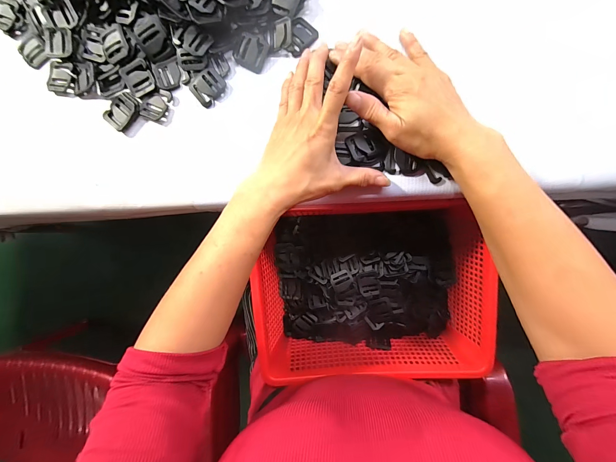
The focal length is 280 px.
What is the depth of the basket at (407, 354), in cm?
38.4
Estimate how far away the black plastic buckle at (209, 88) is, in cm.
29.9
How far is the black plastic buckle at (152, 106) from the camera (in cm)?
30.3
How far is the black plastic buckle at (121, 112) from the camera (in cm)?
30.3
